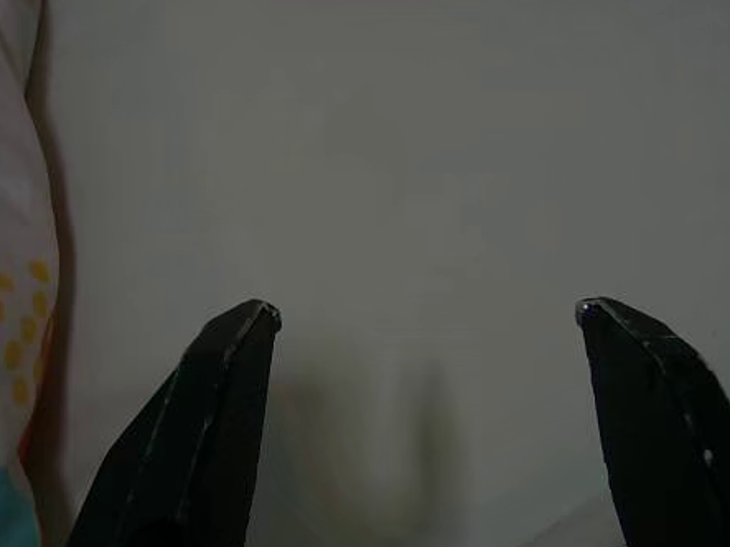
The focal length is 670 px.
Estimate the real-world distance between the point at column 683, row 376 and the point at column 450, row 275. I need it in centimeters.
18.4cm

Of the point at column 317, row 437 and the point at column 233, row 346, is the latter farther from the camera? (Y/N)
N

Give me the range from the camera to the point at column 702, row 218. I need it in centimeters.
26.4cm

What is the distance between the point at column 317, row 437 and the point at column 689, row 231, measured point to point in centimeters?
16.6cm

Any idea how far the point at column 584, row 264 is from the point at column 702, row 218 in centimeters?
5.2cm

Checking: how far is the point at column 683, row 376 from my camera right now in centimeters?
8.2cm

